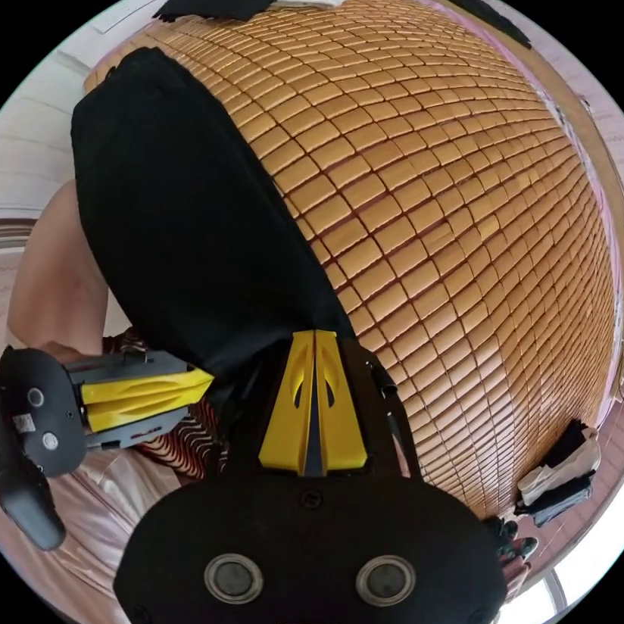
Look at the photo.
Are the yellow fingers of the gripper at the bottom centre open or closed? The yellow fingers are closed together.
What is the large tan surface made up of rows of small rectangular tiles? A tiled bamboo-style mat
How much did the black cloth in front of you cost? I can't tell what the black cloth cost from a photo.
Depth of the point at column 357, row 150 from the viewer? 18.5cm
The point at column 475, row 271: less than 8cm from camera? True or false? false
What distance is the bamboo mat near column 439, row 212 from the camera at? 19.4cm
